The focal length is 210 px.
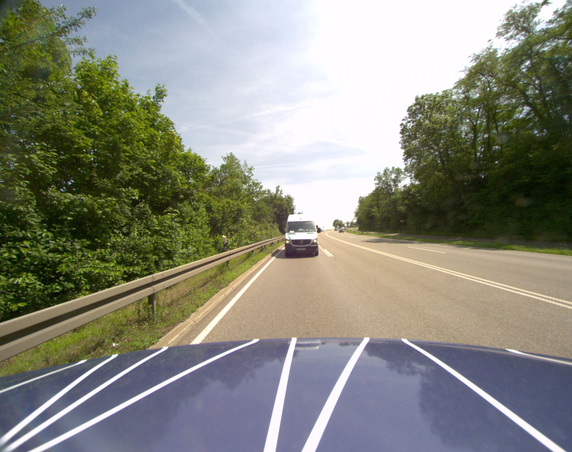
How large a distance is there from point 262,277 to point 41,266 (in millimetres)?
5285

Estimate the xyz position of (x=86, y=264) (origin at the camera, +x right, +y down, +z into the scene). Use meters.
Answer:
(-4.08, 0.80, 4.56)

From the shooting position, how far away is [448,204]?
2784 cm

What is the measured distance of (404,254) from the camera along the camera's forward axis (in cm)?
1261

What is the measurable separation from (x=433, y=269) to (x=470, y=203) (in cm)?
2345

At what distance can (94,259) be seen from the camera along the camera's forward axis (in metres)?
4.89

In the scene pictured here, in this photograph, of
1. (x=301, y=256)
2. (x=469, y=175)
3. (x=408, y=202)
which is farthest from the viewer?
(x=408, y=202)

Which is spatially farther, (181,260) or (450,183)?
(450,183)

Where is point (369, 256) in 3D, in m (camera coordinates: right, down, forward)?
(4.94, 1.77, 12.33)

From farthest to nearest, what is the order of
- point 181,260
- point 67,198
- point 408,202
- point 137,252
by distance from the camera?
point 408,202 > point 181,260 > point 137,252 > point 67,198

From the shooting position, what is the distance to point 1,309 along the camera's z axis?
357 cm

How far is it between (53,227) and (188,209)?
180 inches

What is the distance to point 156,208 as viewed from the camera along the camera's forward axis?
32.4ft

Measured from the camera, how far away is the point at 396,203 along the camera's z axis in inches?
1823

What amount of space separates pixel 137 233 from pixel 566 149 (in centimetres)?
2630

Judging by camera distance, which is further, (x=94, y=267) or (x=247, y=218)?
(x=247, y=218)

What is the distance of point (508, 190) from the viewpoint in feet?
60.9

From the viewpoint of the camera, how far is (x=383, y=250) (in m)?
15.0

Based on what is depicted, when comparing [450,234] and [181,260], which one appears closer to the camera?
[181,260]

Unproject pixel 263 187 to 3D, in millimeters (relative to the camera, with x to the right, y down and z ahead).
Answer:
(-2416, -4087, 23390)

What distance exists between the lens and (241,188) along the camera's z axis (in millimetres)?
21291

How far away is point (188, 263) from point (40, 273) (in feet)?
14.0

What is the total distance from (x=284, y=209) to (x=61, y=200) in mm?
36989
